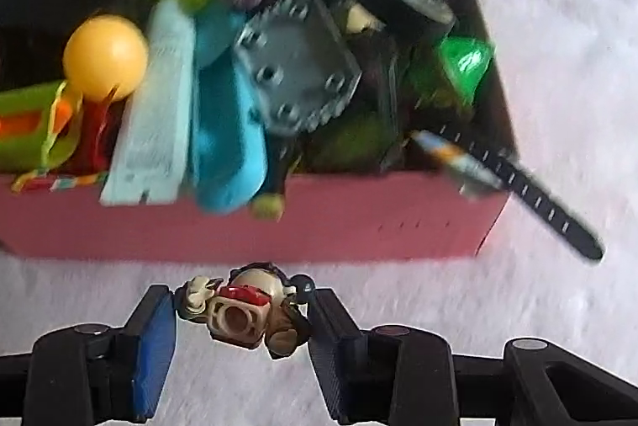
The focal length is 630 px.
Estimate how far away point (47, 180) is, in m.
0.277
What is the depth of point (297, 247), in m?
0.326
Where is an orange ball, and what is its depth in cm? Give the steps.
Pixel: (107, 51)
Endpoints: (63, 58), (147, 58)
Size in the image = 147 - 63 = 84 px
Real size ≈ 3.9 cm
Distance from the camera = focal length * real size / size in the image = 630 * 3.9 / 84 = 29.2 cm
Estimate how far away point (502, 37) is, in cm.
42.1
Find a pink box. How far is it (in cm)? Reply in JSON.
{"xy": [401, 215], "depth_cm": 29.4}
